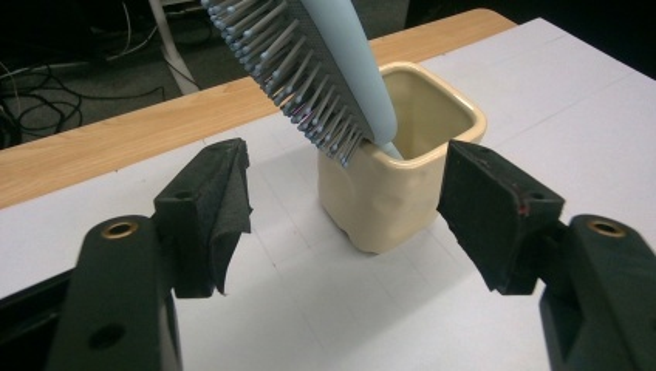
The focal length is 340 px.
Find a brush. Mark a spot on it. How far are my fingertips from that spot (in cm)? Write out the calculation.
Where the fingertips would meet: pixel (343, 171), depth ~ 10.8 cm
Brush: pixel (297, 42), depth ~ 12.0 cm
Ahead = object depth - fingertip depth = 12.0 - 10.8 = 1.2 cm
Right of the fingertips ~ -1.6 cm
Down from the fingertips ~ -4.7 cm
Distance = sqrt(ahead**2 + right**2 + down**2) = sqrt(1.2**2 + (-1.6)**2 + (-4.7)**2) = 5.1 cm
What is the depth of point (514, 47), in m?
0.455
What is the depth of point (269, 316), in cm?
23.0
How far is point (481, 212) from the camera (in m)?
0.090
